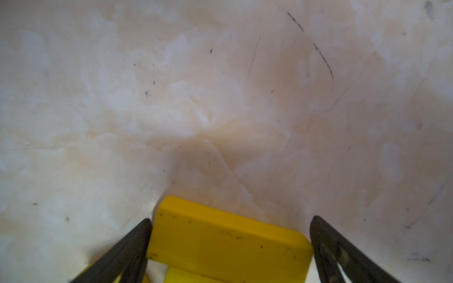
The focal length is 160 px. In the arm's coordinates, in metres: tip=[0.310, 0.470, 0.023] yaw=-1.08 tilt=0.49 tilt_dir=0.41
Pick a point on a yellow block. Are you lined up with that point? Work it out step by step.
Yellow block: at (208, 242)
Going straight down, the gripper lands at: (227, 230)
Gap right in the image: about -0.011 m
Gap up in the image: about -0.001 m
Image right, in the arm's axes = (cos(yaw), sin(yaw)) = (cos(-1.08), sin(-1.08)) = (0.471, -0.882)
Image up, in the arm's axes = (-sin(yaw), cos(yaw)) = (0.882, 0.471)
Move = gap right * image right + gap up * image up = -0.011 * (0.471, -0.882) + (-0.001) * (0.882, 0.471) = (-0.006, 0.009) m
Goal = tip + move = (0.310, 0.470) + (-0.006, 0.009) = (0.304, 0.479) m
Length of the move = sqrt((-0.006)^2 + 0.009^2) = 0.011 m
Lined up (within 0.02 m)? 0.011 < 0.02, so yes
